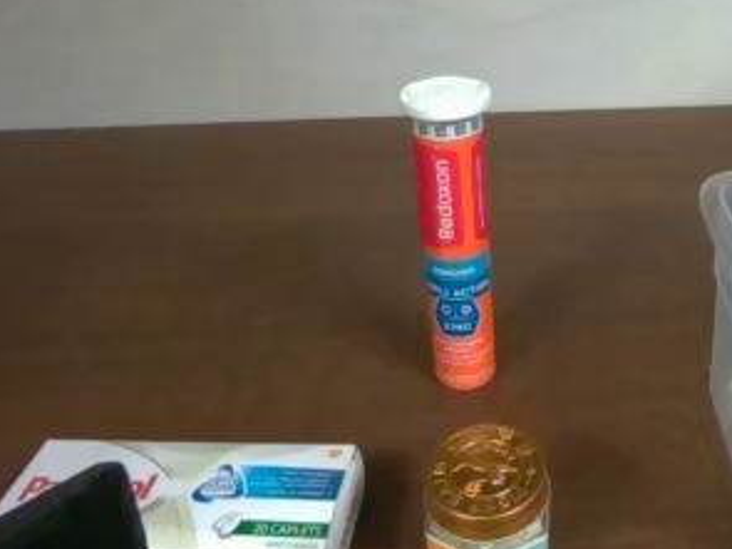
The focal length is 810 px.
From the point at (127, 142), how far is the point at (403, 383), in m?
Roughly 0.355 metres in a straight line.
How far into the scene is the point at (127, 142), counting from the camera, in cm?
It's roughly 63.3 centimetres from the lens.
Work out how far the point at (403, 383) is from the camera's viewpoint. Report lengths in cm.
Its depth is about 36.9 centimetres.
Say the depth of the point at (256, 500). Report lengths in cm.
Maybe 28.8 centimetres.
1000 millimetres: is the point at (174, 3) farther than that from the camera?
no
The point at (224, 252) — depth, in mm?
Around 486 millimetres.
